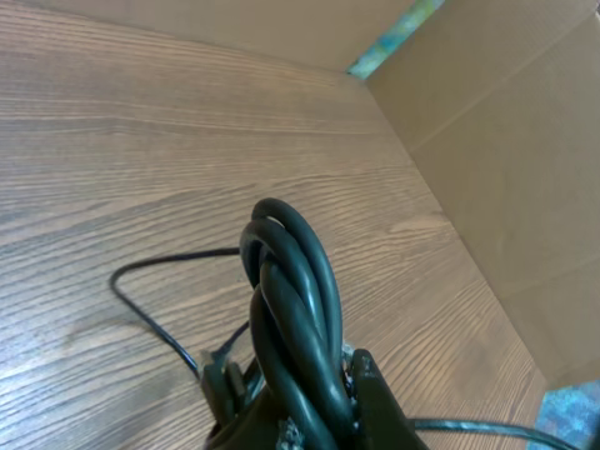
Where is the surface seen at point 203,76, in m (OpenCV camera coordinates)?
(-0.137, -0.212, 0.595)

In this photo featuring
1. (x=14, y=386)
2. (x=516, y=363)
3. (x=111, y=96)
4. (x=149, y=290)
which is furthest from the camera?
(x=516, y=363)

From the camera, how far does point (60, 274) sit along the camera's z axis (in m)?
0.352

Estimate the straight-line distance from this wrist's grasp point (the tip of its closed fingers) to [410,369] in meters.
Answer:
0.514

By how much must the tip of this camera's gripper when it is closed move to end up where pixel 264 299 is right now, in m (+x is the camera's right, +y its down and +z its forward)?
(-0.015, -0.019, -0.012)

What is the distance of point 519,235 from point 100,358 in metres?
0.762

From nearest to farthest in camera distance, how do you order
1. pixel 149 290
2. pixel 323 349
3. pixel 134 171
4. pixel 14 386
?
pixel 323 349 → pixel 14 386 → pixel 149 290 → pixel 134 171

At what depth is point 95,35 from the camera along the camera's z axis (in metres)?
0.509

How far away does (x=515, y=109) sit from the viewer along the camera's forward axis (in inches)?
29.80

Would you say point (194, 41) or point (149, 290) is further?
point (194, 41)

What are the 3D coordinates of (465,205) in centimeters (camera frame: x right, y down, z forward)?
(36.0, -4.2, 85.4)

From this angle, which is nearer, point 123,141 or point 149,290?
point 149,290

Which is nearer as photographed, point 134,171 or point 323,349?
point 323,349

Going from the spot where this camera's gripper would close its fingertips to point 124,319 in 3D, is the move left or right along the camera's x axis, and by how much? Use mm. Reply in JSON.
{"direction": "left", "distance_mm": 158}

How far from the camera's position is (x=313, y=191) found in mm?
624

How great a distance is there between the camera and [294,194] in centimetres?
59.3

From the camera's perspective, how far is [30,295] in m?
0.332

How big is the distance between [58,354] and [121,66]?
0.346 metres

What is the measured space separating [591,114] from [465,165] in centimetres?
24.4

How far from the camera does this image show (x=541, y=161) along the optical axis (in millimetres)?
741

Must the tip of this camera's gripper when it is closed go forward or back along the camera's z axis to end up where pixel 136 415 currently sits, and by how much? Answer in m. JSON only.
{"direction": "forward", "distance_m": 0.238}

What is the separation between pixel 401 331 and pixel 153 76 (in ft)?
1.592

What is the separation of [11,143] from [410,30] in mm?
780

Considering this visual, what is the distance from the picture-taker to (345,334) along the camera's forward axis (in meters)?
0.513

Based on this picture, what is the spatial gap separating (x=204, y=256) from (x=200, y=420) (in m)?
0.161

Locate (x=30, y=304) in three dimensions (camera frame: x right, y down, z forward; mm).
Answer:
(-205, 61, 328)

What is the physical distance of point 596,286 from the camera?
715 millimetres
